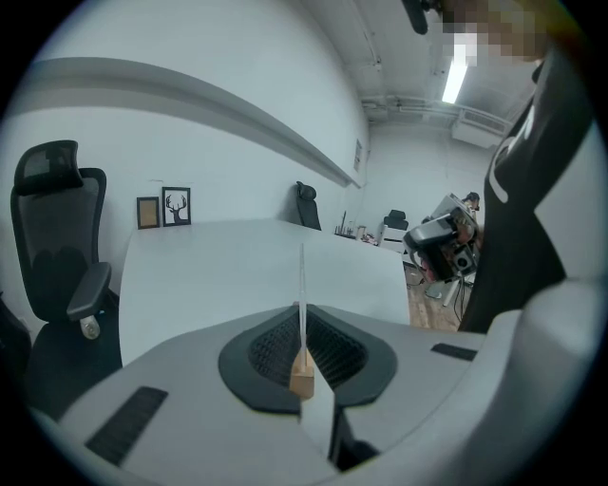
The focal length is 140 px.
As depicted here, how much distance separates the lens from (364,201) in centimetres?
280.1

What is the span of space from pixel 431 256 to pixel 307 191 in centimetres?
125.1

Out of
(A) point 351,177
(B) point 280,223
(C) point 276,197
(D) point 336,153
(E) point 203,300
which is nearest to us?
(E) point 203,300

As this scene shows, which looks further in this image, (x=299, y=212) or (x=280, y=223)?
(x=299, y=212)

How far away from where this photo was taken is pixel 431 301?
1499 mm

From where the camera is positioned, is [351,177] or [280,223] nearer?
[280,223]

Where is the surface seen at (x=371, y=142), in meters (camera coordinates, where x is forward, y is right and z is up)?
(2.501, 1.447, 2.068)

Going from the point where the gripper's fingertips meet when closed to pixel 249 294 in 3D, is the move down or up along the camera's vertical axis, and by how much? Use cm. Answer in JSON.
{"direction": "down", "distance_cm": 5.2}

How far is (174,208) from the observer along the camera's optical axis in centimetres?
56.5

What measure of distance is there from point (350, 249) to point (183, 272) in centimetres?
63.4

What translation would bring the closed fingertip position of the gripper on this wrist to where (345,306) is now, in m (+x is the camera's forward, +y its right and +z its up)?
(0.159, 0.078, -0.079)

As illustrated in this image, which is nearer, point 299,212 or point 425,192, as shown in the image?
point 299,212

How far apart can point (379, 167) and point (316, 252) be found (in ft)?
9.558

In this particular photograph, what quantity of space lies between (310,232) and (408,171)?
2731 millimetres

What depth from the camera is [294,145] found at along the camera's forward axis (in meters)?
1.140

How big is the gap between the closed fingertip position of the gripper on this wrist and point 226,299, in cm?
20.1

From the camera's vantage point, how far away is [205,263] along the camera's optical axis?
13.20 inches

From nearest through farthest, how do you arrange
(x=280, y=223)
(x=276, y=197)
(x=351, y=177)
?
(x=280, y=223) → (x=276, y=197) → (x=351, y=177)

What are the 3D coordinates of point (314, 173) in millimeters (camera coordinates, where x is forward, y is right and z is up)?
(1523, 134, 765)

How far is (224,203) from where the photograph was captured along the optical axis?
0.811m

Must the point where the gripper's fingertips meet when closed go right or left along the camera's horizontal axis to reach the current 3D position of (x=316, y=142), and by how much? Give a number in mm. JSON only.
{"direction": "right", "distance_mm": 118}

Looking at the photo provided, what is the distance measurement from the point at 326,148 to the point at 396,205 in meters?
1.990

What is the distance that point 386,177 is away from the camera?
8.180 feet

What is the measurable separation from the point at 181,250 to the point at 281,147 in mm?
1055

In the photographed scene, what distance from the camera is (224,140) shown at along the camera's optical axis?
0.676 meters

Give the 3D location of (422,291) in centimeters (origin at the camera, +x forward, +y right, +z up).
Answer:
(172.9, 179.5, -77.0)

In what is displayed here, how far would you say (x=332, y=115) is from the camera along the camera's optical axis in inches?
48.76
